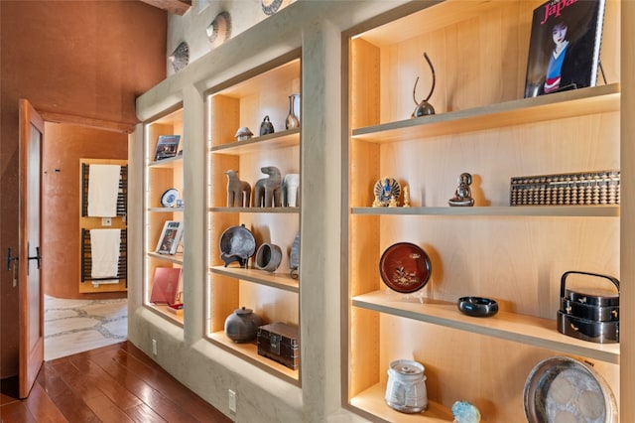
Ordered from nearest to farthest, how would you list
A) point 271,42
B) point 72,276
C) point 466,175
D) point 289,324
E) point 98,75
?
1. point 466,175
2. point 271,42
3. point 289,324
4. point 98,75
5. point 72,276

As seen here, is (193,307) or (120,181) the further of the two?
(120,181)

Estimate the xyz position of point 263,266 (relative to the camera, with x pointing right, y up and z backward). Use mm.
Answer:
(-381, -388, -2629)

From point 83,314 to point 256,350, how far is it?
3.64 m

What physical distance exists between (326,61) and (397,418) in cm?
172

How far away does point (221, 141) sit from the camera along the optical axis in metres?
2.87

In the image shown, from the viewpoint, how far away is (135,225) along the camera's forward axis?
148 inches

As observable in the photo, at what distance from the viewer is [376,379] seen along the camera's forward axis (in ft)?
6.59

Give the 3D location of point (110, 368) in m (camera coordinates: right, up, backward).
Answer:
(-1.76, -1.34, -3.17)

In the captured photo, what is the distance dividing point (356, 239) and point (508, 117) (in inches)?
34.2

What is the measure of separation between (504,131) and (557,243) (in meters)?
0.51

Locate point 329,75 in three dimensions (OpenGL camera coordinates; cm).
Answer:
(6, 67, -184)

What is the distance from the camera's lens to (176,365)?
9.63 ft

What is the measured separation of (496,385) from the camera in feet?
5.38

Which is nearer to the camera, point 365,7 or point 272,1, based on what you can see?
point 365,7

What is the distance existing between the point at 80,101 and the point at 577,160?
3797mm

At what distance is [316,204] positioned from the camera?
1.88 metres

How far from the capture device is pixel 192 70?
2.82 m

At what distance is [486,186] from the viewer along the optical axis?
5.49 feet

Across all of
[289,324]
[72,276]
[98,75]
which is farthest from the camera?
[72,276]

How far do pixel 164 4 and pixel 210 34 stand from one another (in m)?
0.78

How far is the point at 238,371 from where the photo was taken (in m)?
2.34
